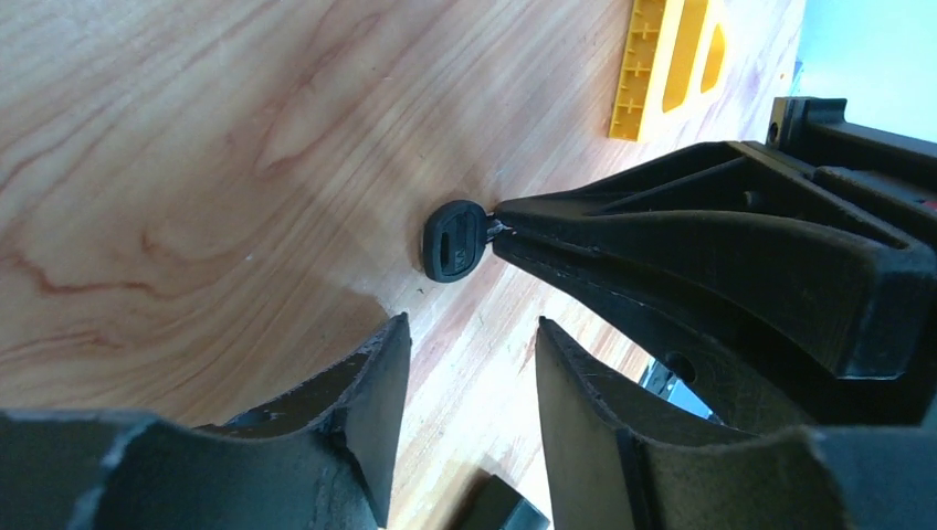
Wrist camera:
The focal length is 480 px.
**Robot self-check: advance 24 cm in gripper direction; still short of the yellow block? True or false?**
False.

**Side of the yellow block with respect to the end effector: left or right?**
Right.

